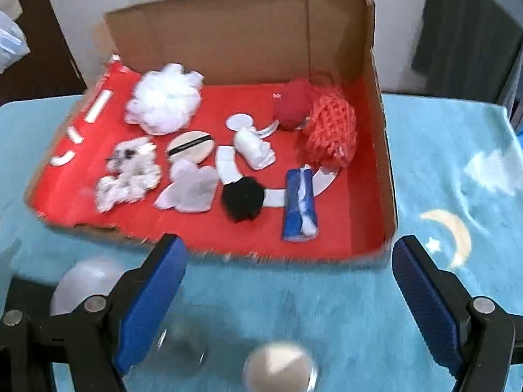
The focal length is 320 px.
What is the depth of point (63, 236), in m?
0.29
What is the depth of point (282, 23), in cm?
36.3
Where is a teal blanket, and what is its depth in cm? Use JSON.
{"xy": [465, 188], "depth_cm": 30.4}
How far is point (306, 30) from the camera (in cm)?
36.7
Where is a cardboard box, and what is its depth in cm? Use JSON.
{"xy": [254, 41], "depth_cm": 38.5}
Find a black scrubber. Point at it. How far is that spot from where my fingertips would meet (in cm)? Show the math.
Where the fingertips would meet: pixel (289, 243), depth ≈ 12.9 cm
Black scrubber: pixel (242, 197), depth ≈ 28.0 cm
Forward = object depth − fingertip depth = 28.0 − 12.9 = 15.1 cm
Right of the fingertips ≈ -4.0 cm
Down from the fingertips ≈ 0.1 cm
Straight-line distance = √(forward² + right² + down²) = √(15.1² + (-4.0)² + 0.1²) = 15.6 cm
